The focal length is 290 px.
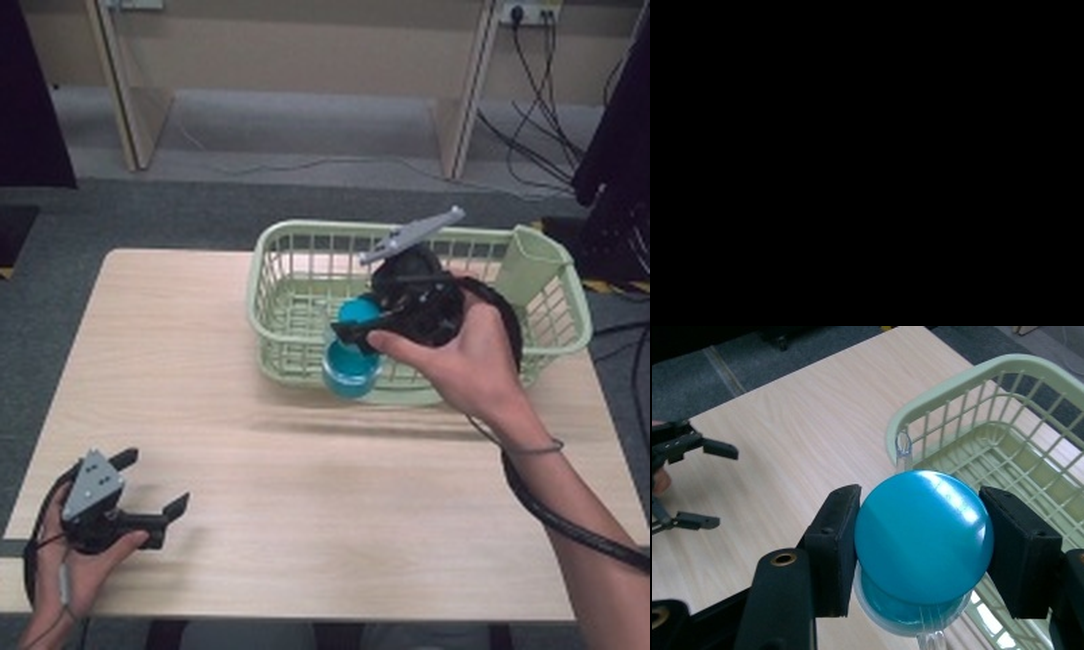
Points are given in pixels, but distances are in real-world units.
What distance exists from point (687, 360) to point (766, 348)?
35.1 centimetres

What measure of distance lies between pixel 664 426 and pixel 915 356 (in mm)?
404

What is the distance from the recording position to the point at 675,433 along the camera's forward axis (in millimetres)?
355

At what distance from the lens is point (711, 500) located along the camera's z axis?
40.8cm

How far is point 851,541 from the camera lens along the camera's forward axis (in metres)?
0.08

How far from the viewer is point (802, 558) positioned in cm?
6.8

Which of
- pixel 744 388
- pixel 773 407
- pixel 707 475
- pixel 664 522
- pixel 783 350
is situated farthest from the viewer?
pixel 783 350

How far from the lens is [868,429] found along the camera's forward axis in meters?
0.46

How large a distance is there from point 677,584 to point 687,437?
0.17 m

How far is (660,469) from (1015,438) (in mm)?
439

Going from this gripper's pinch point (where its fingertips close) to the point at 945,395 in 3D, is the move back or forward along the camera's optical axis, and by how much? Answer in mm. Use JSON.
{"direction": "forward", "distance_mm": 182}

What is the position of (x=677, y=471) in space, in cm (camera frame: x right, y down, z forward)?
(-26.6, -2.4, 43.0)

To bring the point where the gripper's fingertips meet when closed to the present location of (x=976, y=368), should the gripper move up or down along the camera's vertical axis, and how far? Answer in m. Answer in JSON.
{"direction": "up", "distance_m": 0.135}

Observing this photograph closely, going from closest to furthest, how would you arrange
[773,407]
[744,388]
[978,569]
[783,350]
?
[978,569]
[773,407]
[744,388]
[783,350]

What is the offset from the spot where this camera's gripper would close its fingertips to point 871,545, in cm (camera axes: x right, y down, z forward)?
(-1.7, 0.9, -3.4)

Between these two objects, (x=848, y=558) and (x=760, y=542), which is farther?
(x=760, y=542)

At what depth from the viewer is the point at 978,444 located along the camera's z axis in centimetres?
40.3

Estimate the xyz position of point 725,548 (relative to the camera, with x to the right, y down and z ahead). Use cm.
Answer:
(-17.5, 7.4, 37.7)

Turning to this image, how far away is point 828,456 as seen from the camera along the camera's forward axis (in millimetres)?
435

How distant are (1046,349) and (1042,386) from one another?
263 mm

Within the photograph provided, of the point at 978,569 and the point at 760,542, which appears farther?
the point at 760,542

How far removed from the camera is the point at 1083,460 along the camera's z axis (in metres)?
0.42

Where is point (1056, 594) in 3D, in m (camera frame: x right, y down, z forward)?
(0.045, 0.025, 0.066)

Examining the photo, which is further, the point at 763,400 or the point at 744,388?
the point at 744,388

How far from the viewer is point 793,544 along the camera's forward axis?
37.7cm

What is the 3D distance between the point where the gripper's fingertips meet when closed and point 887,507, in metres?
0.03

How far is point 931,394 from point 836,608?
10.19 inches
